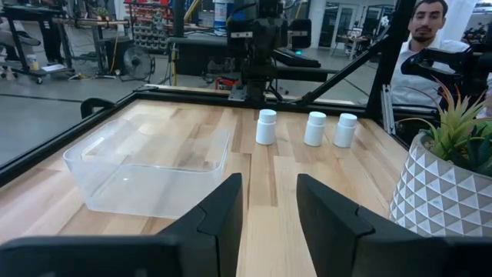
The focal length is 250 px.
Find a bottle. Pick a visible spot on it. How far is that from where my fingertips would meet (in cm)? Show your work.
Where the fingertips would meet: pixel (271, 184), depth ≈ 11.0 cm
Bottle: pixel (317, 121), depth ≈ 52.9 cm
Forward = object depth − fingertip depth = 52.9 − 11.0 = 41.9 cm
Right of the fingertips ≈ 13.6 cm
Down from the fingertips ≈ -5.9 cm
Distance = √(forward² + right² + down²) = √(41.9² + 13.6² + (-5.9)²) = 44.4 cm
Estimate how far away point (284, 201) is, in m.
0.383
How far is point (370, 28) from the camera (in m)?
3.550
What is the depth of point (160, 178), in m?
0.306
